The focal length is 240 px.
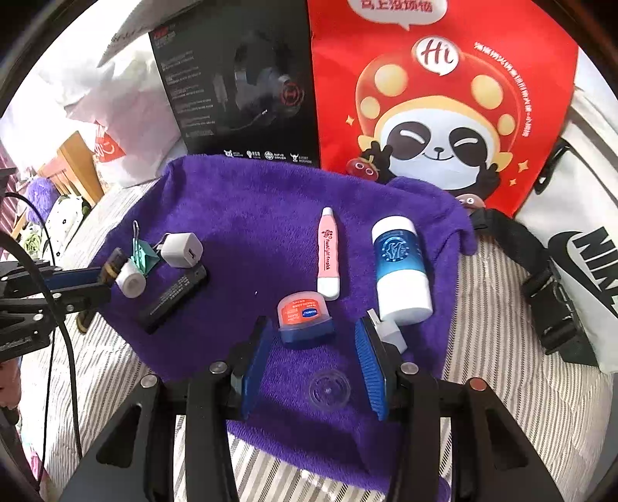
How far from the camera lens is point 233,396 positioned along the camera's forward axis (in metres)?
0.066

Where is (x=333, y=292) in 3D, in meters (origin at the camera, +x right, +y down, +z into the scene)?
(0.013, 0.021, 0.167)

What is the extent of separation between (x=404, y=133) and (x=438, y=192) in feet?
0.193

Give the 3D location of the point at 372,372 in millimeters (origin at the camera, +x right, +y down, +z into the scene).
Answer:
(23, 42, 83)

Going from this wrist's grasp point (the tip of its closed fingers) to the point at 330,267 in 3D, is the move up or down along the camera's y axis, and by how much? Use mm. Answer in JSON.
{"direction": "up", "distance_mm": 32}

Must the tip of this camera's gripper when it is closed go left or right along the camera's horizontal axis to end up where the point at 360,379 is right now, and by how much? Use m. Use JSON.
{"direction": "right", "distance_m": 0.030}

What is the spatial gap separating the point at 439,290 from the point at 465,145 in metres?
0.128

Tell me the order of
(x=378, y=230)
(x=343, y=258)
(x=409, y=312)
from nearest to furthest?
(x=409, y=312), (x=378, y=230), (x=343, y=258)

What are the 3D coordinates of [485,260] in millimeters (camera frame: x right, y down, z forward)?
(167, -2, 189)

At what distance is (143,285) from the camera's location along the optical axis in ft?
0.622

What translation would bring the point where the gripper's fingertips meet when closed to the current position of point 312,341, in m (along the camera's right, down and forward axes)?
(-0.002, 0.015, 0.020)

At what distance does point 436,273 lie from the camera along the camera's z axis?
160 millimetres

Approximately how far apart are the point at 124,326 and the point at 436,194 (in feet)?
0.942

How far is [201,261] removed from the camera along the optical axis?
0.676 ft

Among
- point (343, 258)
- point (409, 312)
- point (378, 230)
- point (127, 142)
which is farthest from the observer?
point (127, 142)

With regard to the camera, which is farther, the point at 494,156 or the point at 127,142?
the point at 127,142

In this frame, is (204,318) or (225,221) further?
(225,221)

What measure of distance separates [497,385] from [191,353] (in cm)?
24.3

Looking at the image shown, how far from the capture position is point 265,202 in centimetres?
23.6

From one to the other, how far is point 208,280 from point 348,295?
0.120m

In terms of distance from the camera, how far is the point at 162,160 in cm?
29.2

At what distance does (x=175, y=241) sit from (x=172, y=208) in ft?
0.307

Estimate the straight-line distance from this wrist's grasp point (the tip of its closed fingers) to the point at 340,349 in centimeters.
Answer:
3.8

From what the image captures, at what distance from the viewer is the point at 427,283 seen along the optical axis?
14.3cm

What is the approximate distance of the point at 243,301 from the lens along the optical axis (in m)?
0.181

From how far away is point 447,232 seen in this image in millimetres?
164

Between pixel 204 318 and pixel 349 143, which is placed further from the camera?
pixel 349 143
